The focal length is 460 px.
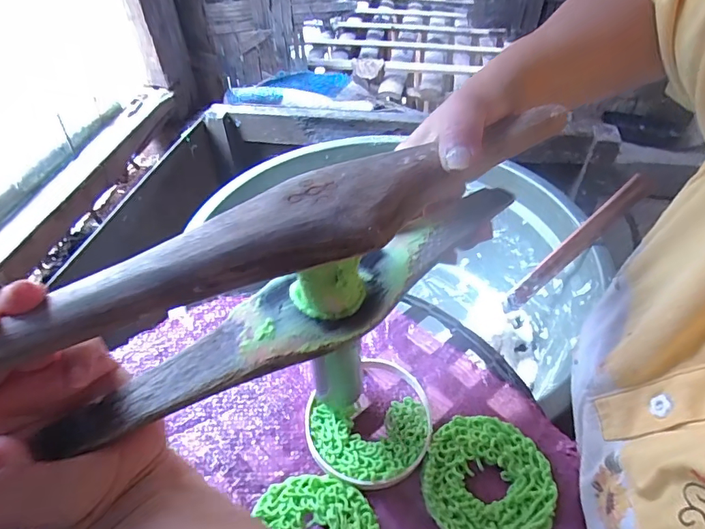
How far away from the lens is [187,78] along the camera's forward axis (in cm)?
78.4

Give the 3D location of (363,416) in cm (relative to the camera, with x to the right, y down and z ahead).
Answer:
(0.8, 10.8, 32.9)

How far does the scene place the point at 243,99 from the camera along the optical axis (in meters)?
0.80

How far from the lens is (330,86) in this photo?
0.81 metres

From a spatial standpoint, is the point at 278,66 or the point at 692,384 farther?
the point at 278,66

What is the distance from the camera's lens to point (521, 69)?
0.948 ft

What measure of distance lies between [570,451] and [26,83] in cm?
102.8

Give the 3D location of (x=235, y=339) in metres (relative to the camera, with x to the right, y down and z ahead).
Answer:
(-0.060, 0.039, 0.237)

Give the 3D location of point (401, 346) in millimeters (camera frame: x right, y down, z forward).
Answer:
(38, 64, 361)

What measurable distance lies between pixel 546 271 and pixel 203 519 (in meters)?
0.39

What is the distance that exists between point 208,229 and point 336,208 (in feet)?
0.19

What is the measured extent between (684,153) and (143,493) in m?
0.78

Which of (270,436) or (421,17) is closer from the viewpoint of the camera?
(270,436)

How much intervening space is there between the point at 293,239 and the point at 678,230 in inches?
8.44

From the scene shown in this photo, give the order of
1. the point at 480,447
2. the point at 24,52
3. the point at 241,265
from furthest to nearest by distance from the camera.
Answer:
the point at 24,52 > the point at 480,447 > the point at 241,265

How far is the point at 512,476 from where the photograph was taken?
288mm

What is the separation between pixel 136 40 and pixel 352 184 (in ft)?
2.21

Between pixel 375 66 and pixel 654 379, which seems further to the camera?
pixel 375 66

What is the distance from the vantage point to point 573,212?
479 millimetres

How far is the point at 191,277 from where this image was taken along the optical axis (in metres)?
0.19

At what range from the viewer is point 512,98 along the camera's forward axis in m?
0.28

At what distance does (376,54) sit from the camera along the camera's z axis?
874 millimetres

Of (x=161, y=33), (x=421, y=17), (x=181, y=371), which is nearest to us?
(x=181, y=371)
